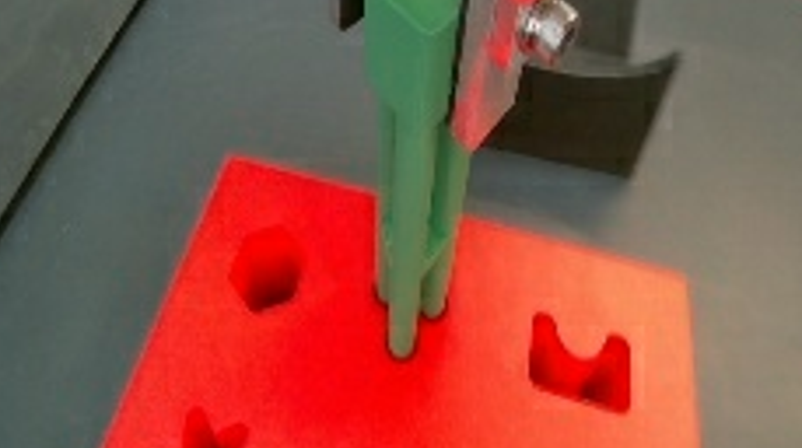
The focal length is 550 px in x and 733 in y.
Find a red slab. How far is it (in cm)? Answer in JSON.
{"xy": [541, 432], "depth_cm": 21.9}
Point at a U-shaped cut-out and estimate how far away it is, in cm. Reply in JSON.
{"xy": [604, 379], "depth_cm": 25.0}
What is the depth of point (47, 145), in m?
0.362
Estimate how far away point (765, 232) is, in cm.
32.0
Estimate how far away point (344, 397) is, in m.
0.227
